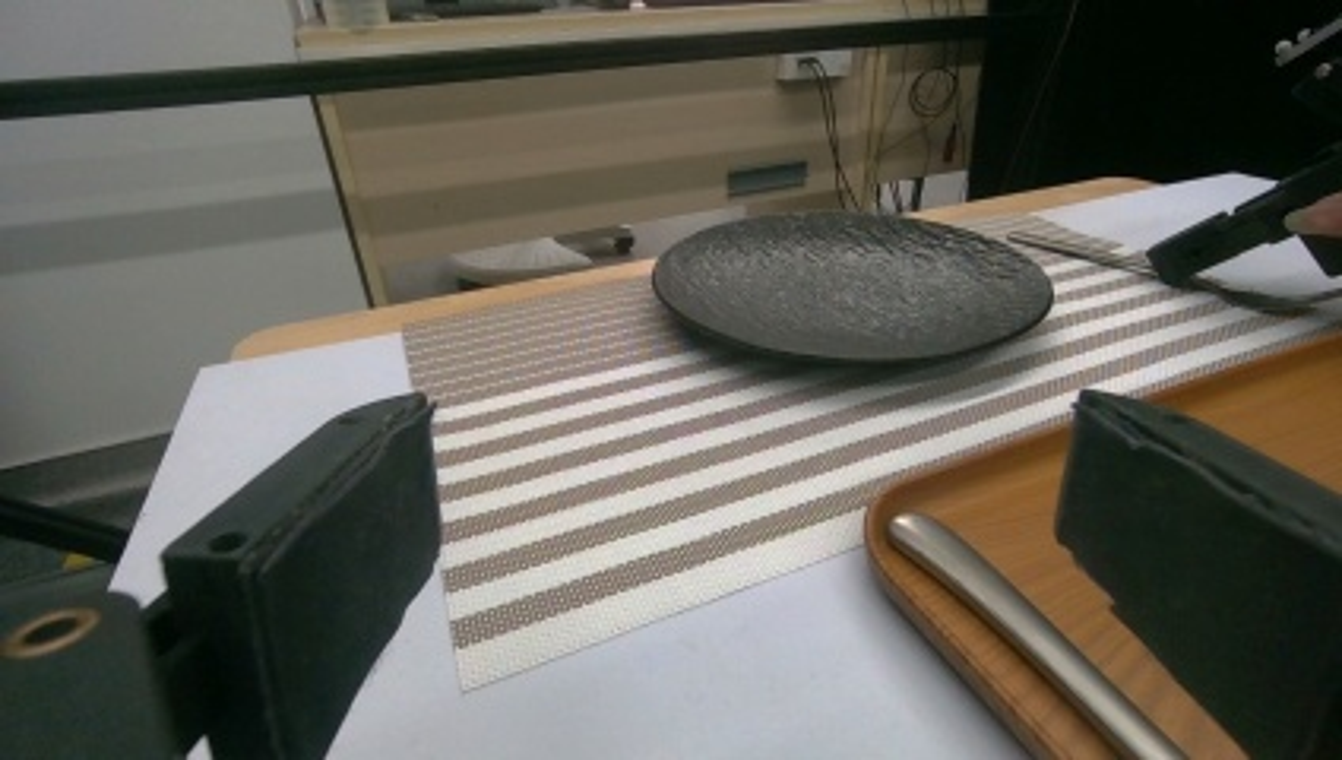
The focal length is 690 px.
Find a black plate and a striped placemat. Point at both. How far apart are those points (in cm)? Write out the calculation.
Black plate: at (821, 286), depth ≈ 38.9 cm
Striped placemat: at (669, 467), depth ≈ 26.2 cm
Gap in the image plane ≈ 12.1 cm
Depth gap = 38.9 - 26.2 = 12.7 cm
Straight-line distance = √(gap in the image plane² + depth gap²) = √(12.1² + 12.7²) = 17.5 cm
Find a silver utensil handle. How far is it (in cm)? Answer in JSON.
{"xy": [925, 539], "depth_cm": 21.0}
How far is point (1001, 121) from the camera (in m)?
1.398
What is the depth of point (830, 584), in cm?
20.8
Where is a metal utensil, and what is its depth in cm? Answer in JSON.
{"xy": [1280, 305], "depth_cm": 36.7}
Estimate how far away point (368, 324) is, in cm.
43.4
